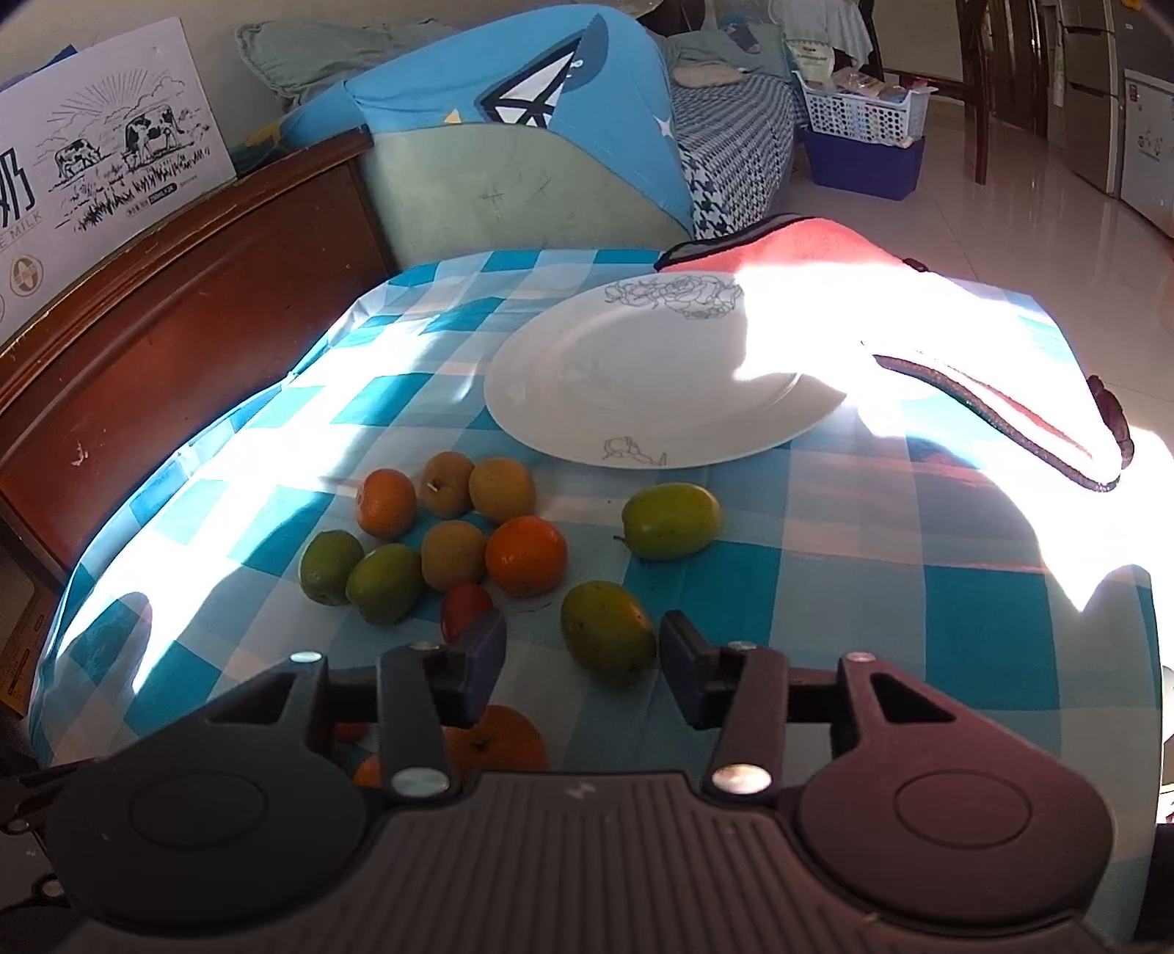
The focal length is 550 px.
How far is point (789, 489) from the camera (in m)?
0.22
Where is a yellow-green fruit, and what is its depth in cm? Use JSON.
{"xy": [385, 584], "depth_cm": 20.0}
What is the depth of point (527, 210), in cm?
46.1
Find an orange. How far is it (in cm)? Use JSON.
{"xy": [527, 548], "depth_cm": 19.5}
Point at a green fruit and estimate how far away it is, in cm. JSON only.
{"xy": [670, 521], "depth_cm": 19.2}
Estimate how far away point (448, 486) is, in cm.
23.4
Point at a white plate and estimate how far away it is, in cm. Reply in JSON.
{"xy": [637, 372], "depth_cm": 29.5}
